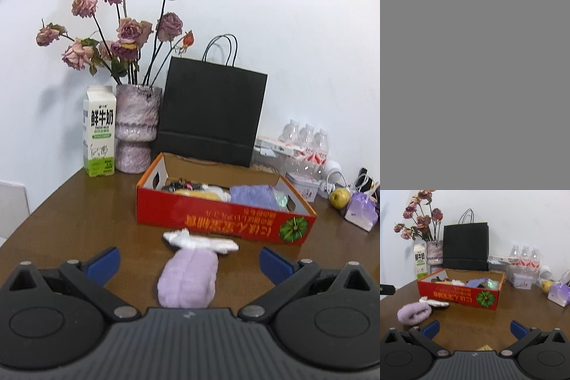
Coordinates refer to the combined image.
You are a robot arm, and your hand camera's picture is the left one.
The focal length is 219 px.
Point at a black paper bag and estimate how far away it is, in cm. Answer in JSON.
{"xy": [212, 111], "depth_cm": 52.0}
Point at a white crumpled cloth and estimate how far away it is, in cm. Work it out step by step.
Position in the image: (200, 241)
Endpoints: (162, 236), (238, 245)
Apparent size = √((238 - 162)² + (245 - 236)²) = 77 px
Real size ≈ 11.5 cm
Distance from the camera = focal length × real size / apparent size = 219 × 11.5 / 77 = 32.7 cm
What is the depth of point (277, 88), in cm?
58.9
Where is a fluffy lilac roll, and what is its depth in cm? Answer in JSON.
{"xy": [189, 278], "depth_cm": 21.6}
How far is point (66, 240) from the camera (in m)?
0.30
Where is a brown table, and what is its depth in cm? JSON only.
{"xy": [69, 222], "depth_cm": 34.2}
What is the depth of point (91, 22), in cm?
48.0
